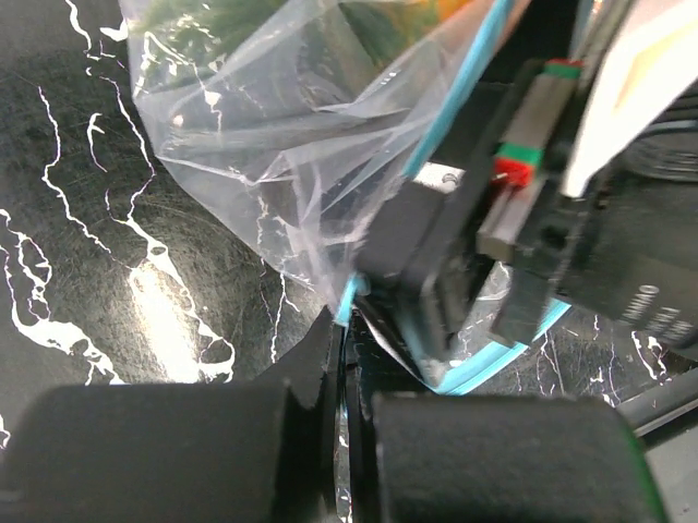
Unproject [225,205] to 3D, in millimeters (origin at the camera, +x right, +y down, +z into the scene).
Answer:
(-64, -31, 217)

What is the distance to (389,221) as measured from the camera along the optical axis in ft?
0.269

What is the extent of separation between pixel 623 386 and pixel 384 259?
0.985 feet

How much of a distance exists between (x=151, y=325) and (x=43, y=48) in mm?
139

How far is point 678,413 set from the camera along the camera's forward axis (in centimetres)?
31.2

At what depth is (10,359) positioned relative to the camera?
204mm

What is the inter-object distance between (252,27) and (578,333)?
10.64 inches

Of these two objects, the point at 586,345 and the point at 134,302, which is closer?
the point at 134,302

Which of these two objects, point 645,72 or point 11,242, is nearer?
point 645,72

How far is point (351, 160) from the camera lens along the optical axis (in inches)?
8.06

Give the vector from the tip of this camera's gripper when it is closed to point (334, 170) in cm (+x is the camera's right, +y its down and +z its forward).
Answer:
(-0.6, -6.5, 5.7)

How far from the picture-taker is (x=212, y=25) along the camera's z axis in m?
0.205

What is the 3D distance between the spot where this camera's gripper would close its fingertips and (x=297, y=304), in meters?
0.090

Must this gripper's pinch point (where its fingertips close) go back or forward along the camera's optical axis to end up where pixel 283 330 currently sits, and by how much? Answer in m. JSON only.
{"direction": "forward", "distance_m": 0.086}

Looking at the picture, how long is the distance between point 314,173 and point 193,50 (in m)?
0.084

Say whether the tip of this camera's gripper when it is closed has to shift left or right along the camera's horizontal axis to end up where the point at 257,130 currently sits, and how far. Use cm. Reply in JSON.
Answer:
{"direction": "left", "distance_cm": 4.4}

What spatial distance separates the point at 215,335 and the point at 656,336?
192 mm

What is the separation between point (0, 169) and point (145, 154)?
6.3 cm

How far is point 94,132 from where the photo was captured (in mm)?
203

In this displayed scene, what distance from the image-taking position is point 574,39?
12.5 cm

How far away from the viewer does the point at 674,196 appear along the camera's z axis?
0.310ft

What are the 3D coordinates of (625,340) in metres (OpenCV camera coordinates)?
(0.192, 0.052, 0.294)

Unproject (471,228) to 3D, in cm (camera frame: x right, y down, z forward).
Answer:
(2.4, -0.7, 8.3)

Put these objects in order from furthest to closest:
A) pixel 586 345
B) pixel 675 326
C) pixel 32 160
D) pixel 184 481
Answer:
pixel 586 345 > pixel 32 160 > pixel 675 326 > pixel 184 481

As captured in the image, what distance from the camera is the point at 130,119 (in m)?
0.206

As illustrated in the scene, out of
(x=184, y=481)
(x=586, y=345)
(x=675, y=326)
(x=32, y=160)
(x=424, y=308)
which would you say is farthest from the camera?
(x=586, y=345)

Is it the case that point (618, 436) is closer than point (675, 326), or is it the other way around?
point (618, 436)
